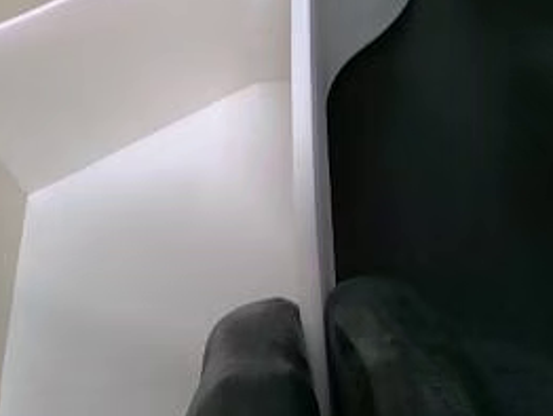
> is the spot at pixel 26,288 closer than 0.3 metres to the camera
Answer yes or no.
Yes
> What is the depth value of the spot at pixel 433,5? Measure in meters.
0.188
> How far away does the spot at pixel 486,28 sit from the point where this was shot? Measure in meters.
0.182
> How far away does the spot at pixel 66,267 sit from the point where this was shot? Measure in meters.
0.162
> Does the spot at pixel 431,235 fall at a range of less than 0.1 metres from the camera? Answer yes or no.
No
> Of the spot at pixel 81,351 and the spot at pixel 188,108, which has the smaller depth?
spot at pixel 81,351
